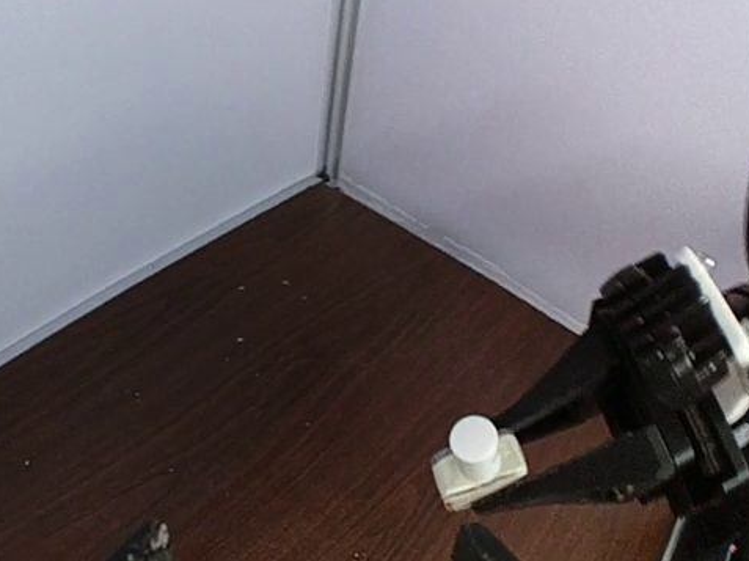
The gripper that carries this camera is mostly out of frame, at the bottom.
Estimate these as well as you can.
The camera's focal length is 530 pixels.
In the approach direction, what's the distance between the fingertips and the white cap at pixel column 473, row 442? In cm, please.
Answer: 6.0 centimetres
The white cap at pixel column 473, row 442, relative to the gripper: left side or right side?
Answer: right
